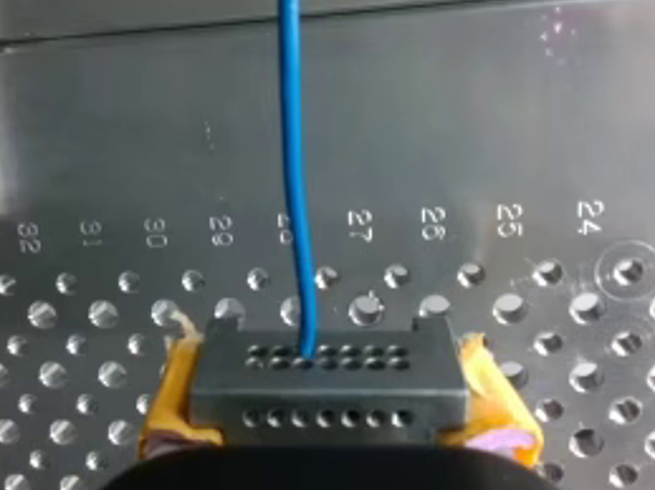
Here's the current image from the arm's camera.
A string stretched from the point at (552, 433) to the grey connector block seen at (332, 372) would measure thirteen centimetres.
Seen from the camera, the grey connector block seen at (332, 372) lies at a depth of eleven centimetres.
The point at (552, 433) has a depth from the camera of twenty-two centimetres.
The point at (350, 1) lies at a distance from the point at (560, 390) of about twelve centimetres.
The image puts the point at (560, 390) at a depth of twenty-one centimetres.
